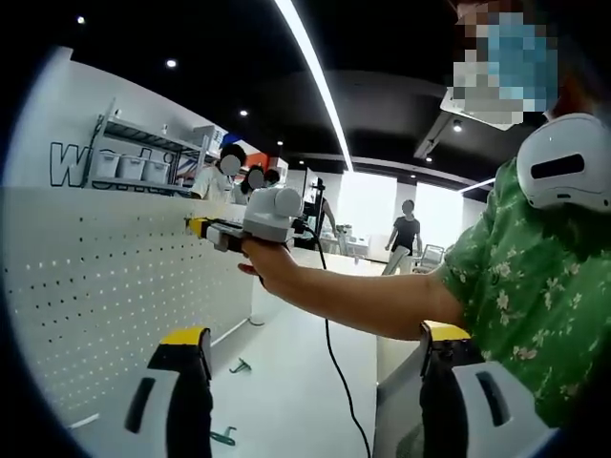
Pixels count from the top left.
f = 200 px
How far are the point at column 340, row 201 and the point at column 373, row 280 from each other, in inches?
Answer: 214.5 in.
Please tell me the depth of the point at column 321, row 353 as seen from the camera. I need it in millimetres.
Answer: 497 mm.
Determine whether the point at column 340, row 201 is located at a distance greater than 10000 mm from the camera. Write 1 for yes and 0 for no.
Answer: 0
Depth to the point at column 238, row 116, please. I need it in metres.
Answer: 3.250 m.
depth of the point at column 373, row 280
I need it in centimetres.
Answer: 25.6 cm.
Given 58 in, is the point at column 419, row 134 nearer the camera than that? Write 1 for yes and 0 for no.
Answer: 0
